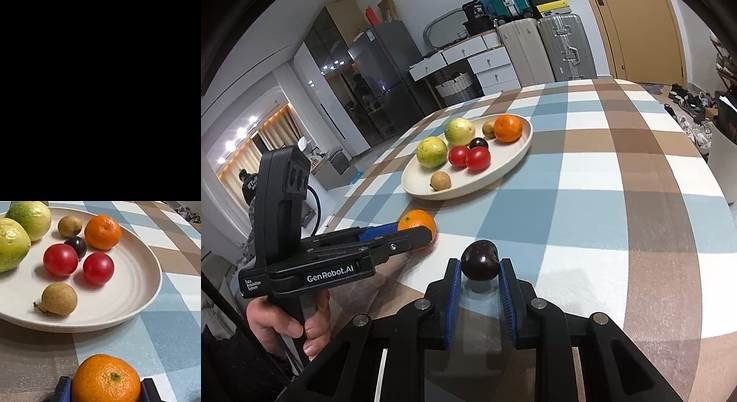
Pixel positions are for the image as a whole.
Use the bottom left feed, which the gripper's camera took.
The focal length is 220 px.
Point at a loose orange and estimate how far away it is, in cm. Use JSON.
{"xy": [106, 389], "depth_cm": 10.6}
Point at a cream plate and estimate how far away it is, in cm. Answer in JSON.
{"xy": [130, 303], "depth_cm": 19.4}
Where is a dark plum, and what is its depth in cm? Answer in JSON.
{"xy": [76, 245], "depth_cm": 20.2}
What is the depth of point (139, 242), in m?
0.240
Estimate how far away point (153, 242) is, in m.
0.311
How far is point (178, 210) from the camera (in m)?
1.657
